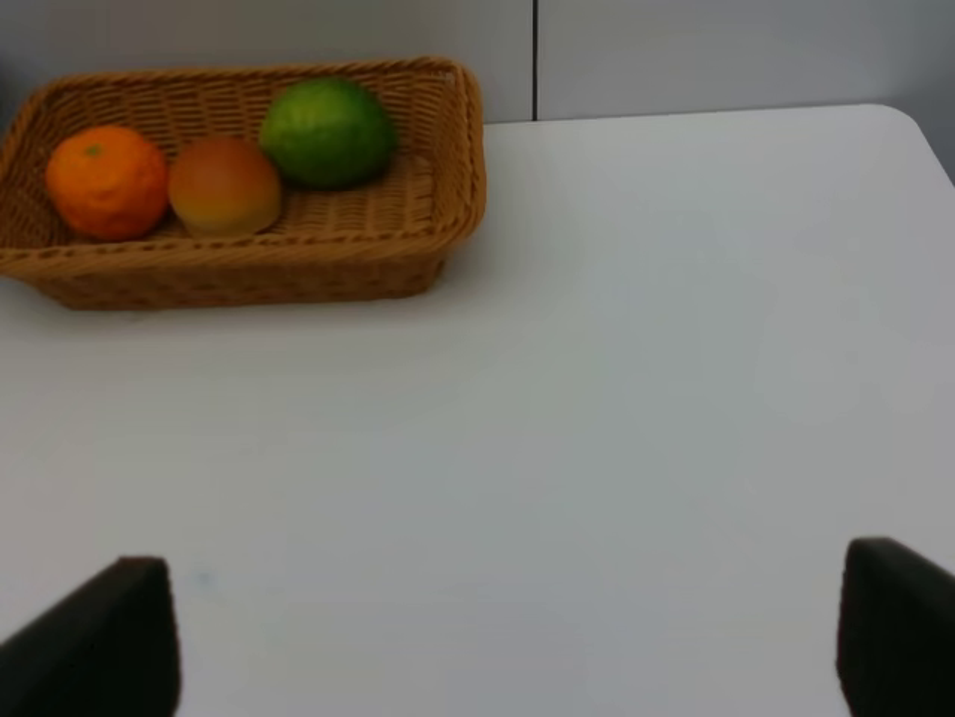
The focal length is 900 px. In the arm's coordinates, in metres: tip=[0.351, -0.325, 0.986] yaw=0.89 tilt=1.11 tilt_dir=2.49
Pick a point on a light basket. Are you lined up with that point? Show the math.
Light basket: pixel (464, 150)
Where the gripper would land if lowered vertically: below the image
Offset right in the image ≈ -0.020 m
Offset up in the image ≈ 0.393 m
Image right, in the arm's axes = (cos(yaw), sin(yaw)) = (cos(0.89), sin(0.89)) = (0.629, 0.777)
Image up, in the arm's axes = (-sin(yaw), cos(yaw)) = (-0.777, 0.629)
Move = offset right × image right + offset up × image up = -0.020 × (0.629, 0.777) + 0.393 × (-0.777, 0.629) = (-0.318, 0.232) m
New position = tip + move = (0.351, -0.325) + (-0.318, 0.232) = (0.033, -0.093) m
Distance to move = √((-0.318)² + 0.232²) = 0.394 m
Lined up (within 0.02 m)? 0.394 ≥ 0.02, so no
